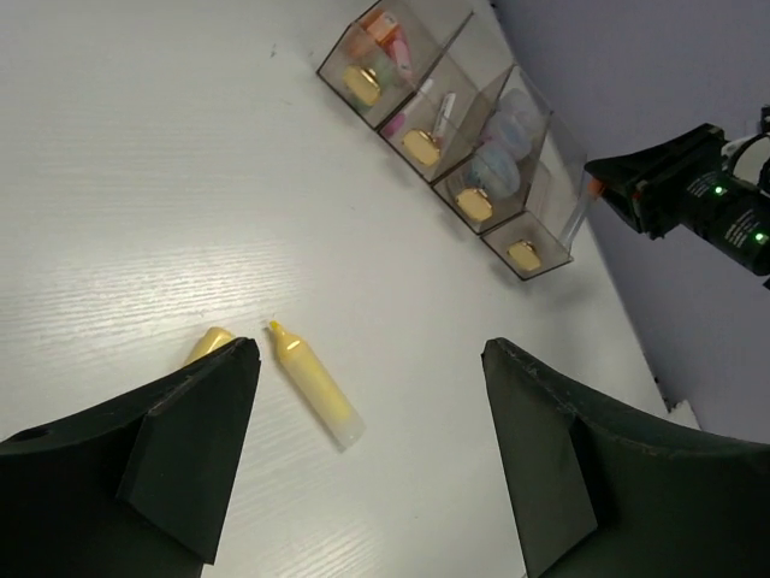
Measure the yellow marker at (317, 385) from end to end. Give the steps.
Actual size ≈ 10.3 cm
Edges: (271, 323), (357, 439)
Apparent size = √((357 - 271)² + (439 - 323)²) = 144 px
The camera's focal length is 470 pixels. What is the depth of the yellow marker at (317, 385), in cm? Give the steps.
Distance = focal length × actual size / apparent size = 470 × 10.3 / 144 = 33.6 cm
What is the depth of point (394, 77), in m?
0.425
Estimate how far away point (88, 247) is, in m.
0.275
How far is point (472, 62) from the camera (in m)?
0.605
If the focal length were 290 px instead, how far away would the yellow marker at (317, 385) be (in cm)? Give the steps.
Distance = focal length × actual size / apparent size = 290 × 10.3 / 144 = 20.7 cm
